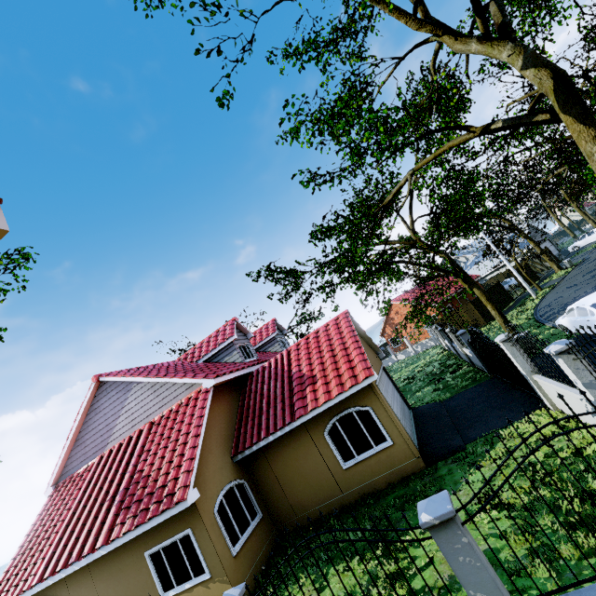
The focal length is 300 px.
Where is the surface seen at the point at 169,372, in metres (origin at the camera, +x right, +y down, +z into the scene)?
(-5.70, 3.34, 13.27)

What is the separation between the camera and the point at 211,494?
9.62 metres

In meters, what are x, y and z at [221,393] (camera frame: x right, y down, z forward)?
(-3.35, 4.17, 13.01)

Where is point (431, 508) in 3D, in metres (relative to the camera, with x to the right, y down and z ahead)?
(1.60, 2.53, 3.57)

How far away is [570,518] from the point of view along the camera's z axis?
5219 mm

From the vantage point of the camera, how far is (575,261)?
32.2 metres

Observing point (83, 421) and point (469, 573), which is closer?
point (469, 573)

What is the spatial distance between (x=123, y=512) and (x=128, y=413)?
485 centimetres

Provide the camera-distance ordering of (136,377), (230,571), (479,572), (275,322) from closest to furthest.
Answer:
(479,572) < (230,571) < (136,377) < (275,322)

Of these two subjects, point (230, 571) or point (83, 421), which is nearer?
point (230, 571)

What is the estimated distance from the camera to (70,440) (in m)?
14.3

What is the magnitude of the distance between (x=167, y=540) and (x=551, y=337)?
17992mm

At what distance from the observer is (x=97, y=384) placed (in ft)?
46.7

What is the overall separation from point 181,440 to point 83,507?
533 cm

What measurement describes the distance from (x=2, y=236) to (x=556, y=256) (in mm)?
53986

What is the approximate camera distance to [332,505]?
34.4ft

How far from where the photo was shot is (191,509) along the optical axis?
895cm

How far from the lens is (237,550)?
914 centimetres

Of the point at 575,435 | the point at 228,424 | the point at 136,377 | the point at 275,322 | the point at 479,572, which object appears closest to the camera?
the point at 479,572

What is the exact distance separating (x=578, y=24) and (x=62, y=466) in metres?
27.1

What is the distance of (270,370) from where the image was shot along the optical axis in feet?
46.5

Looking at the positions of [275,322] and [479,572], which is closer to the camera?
[479,572]

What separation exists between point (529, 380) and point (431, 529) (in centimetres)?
770
